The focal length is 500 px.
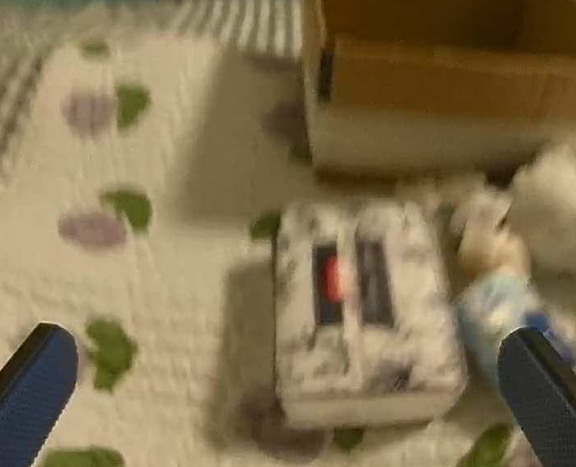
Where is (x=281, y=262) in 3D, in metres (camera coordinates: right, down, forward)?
(-0.003, 0.015, 0.252)

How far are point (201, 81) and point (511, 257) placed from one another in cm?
26.6

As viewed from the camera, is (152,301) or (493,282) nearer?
(493,282)

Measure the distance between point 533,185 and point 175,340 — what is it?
0.731 ft

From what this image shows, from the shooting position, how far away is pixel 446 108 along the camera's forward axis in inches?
10.82

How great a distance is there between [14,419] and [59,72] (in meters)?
0.35

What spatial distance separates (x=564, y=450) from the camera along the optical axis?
0.08m

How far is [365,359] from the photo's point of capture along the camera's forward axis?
8.12 inches

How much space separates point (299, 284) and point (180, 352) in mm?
80

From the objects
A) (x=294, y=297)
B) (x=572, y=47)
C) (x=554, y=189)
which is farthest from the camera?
(x=572, y=47)

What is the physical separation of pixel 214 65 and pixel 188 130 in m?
0.07

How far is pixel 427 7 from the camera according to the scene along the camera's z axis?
0.40 meters

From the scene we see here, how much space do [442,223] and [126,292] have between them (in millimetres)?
193

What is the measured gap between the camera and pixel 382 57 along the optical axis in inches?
9.84

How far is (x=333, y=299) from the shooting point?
0.23 m

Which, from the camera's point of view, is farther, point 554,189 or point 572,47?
point 572,47

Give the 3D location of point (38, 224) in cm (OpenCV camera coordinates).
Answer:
(-16.5, -0.3, 30.4)

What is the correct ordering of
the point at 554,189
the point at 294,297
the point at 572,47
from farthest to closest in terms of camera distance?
the point at 572,47 → the point at 554,189 → the point at 294,297

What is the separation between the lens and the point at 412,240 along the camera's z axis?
9.76 inches

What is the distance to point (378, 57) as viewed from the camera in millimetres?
250

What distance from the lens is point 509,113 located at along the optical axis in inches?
10.93

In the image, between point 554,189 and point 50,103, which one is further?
point 50,103

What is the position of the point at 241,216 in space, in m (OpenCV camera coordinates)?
(-0.030, -0.011, 0.328)
